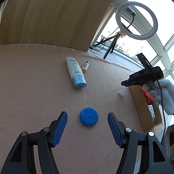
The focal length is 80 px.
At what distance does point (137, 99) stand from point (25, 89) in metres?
0.45

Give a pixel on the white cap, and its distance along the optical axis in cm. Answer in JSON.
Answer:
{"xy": [122, 92], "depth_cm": 34.7}

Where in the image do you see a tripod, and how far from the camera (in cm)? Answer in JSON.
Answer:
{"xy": [114, 42], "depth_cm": 44.9}

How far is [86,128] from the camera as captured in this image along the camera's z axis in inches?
7.63

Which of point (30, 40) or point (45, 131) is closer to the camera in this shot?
point (45, 131)

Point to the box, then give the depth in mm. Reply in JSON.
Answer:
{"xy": [139, 102], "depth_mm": 323}

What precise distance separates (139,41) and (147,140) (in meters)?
0.88

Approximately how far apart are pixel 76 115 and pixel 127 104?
22.9 centimetres

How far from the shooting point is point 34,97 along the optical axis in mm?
183

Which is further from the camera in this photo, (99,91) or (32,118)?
(99,91)

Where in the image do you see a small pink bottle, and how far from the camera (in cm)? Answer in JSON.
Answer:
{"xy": [85, 66], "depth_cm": 31.2}

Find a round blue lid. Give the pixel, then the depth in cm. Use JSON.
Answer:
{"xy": [88, 118], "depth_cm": 20.1}

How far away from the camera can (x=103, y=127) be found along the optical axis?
0.21m

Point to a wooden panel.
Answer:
(49, 20)

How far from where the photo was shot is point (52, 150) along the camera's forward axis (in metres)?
0.13

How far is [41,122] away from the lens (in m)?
0.16

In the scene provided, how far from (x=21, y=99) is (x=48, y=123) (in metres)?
0.10

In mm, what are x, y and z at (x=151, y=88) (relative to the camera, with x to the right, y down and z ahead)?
(232, 0, 229)

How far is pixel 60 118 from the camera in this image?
96mm

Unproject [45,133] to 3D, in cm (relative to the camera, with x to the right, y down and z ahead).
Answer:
(-4.2, 4.6, 6.5)

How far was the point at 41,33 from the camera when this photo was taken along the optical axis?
0.966 feet

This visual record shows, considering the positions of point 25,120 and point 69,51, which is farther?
point 69,51

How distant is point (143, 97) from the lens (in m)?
0.30
